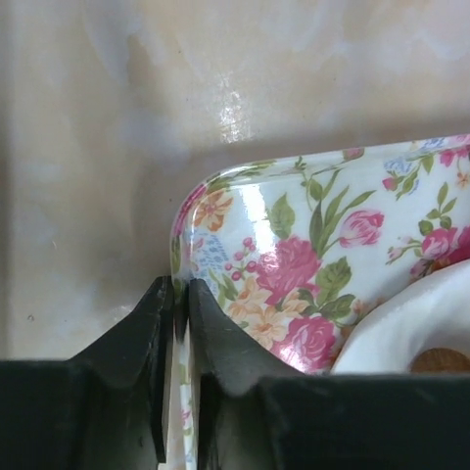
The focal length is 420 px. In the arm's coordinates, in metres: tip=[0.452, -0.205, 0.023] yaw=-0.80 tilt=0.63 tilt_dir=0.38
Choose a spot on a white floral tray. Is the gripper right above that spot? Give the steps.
White floral tray: pixel (307, 234)
Where the gripper would land: (178, 289)
Gap right in the image ≈ 0.050 m
Gap up in the image ≈ 0.017 m
Image right, in the arm's axes = (cos(yaw), sin(yaw)) = (cos(-0.80), sin(-0.80)) = (0.697, -0.717)
Image up, in the arm's axes = (-sin(yaw), cos(yaw)) = (0.717, 0.697)
Move = gap right · image right + gap up · image up = 0.050 · (0.697, -0.717) + 0.017 · (0.717, 0.697) = (0.047, -0.024) m
New position = tip + move = (0.452, -0.205) + (0.047, -0.024) = (0.499, -0.229) m
Length of the move = √(0.047² + (-0.024)²) = 0.053 m
Lined up (within 0.02 m)? 0.053 ≥ 0.02, so no
